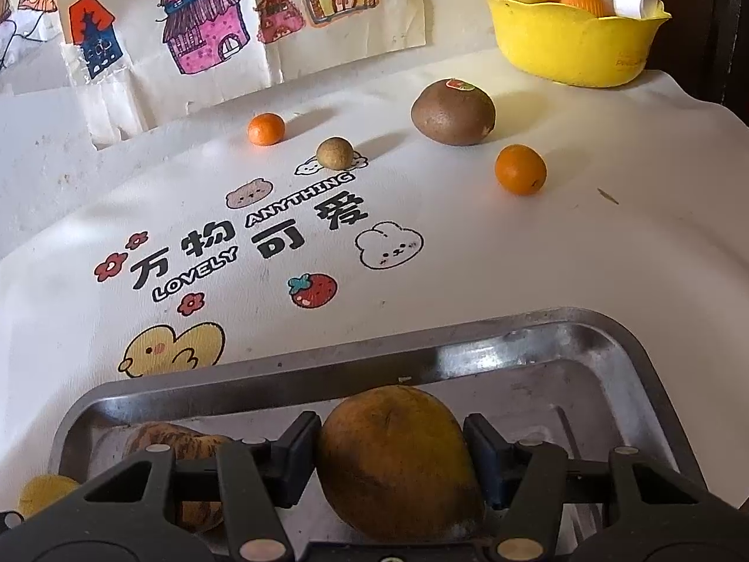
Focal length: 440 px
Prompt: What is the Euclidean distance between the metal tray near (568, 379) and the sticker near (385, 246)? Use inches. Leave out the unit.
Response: 5.2

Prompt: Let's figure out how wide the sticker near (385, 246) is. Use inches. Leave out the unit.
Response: 1.5

